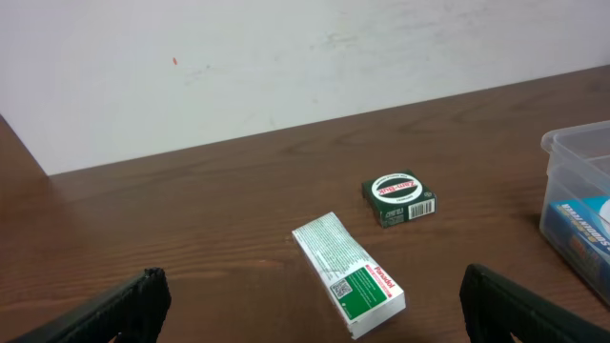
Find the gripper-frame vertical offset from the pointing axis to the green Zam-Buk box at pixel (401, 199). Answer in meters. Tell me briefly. Go 0.102 m down.
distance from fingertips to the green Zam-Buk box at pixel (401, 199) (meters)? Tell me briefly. I estimate 0.261 m.
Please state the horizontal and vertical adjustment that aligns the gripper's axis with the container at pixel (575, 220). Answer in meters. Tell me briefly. Go 0.218 m right and 0.072 m down.
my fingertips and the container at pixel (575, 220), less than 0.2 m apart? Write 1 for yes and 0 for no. 0
